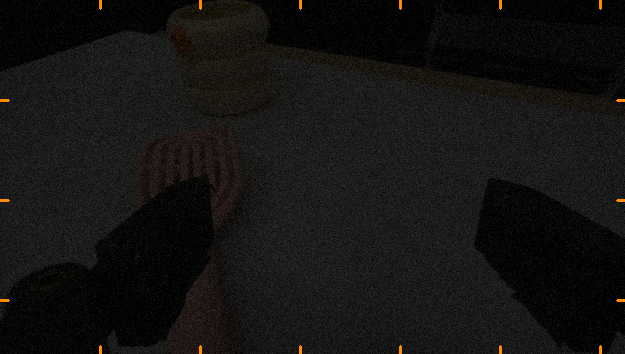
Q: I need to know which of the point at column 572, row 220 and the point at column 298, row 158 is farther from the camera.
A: point at column 298, row 158
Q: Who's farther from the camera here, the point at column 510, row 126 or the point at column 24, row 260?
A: point at column 510, row 126
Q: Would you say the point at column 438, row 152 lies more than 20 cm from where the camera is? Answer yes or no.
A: Yes.
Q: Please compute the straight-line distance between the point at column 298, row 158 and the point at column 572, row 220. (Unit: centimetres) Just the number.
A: 23.7
